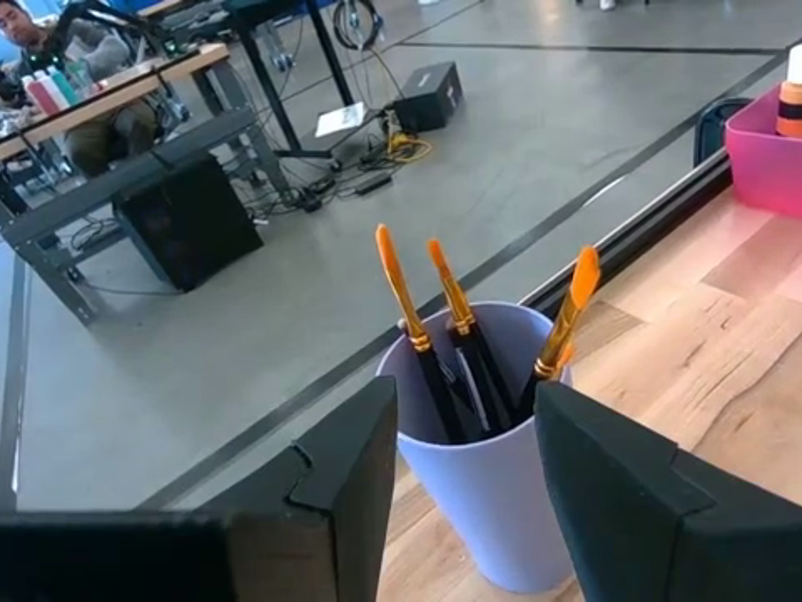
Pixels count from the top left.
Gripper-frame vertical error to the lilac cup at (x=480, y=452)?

Down by 55 mm

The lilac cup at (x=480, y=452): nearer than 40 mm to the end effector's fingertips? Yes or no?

No

